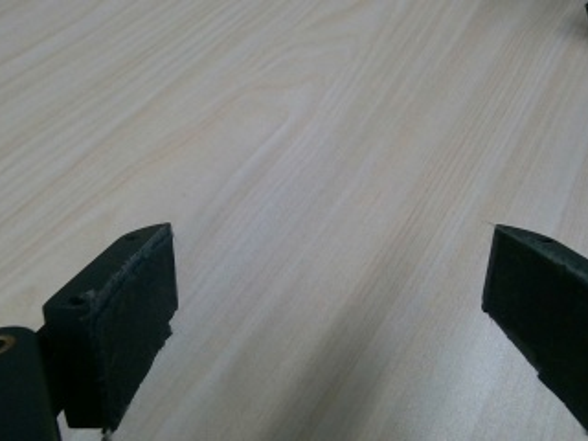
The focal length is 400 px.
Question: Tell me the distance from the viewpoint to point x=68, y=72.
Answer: About 20.0 centimeters.

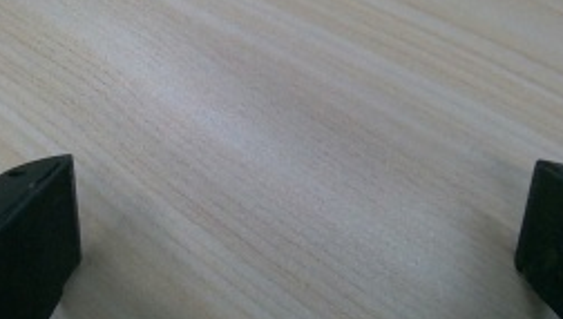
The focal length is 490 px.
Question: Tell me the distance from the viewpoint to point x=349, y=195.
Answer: About 10.7 centimeters.

